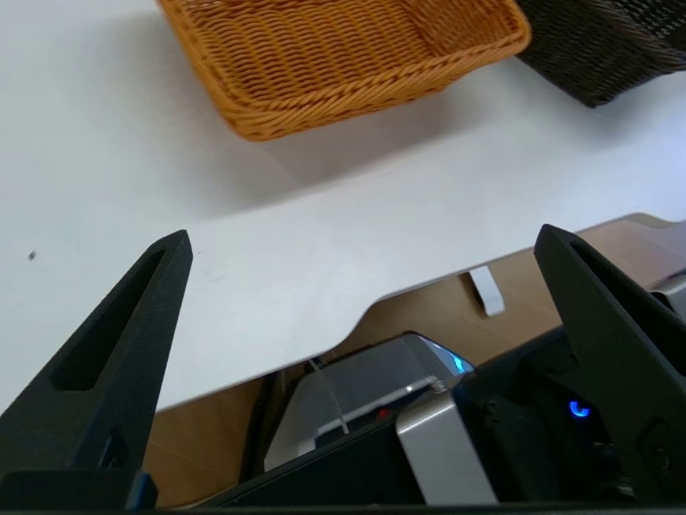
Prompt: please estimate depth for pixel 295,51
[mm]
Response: 410 mm

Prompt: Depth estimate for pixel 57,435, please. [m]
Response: 0.066 m

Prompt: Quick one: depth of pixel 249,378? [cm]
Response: 31.4 cm

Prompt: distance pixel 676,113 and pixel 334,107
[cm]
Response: 49.6 cm

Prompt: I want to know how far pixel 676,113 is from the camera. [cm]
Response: 56.8 cm

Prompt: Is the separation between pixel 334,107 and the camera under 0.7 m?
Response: Yes

